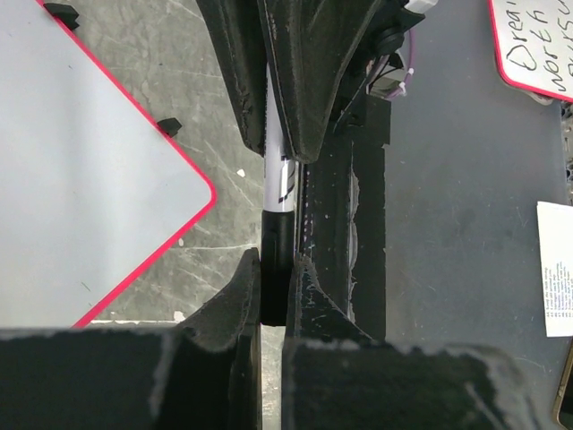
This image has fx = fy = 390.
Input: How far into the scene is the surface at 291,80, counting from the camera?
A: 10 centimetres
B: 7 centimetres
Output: A
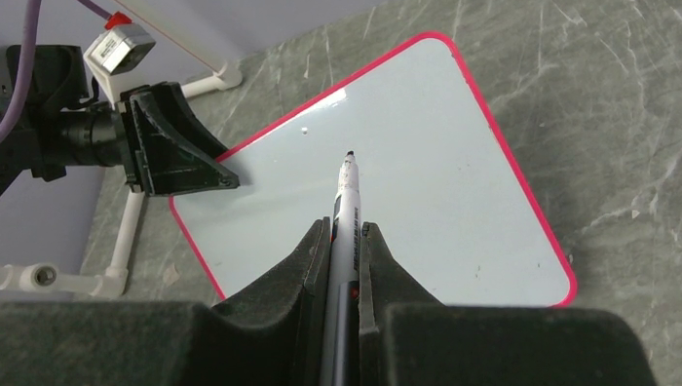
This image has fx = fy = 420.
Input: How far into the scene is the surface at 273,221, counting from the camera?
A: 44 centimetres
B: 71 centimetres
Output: A
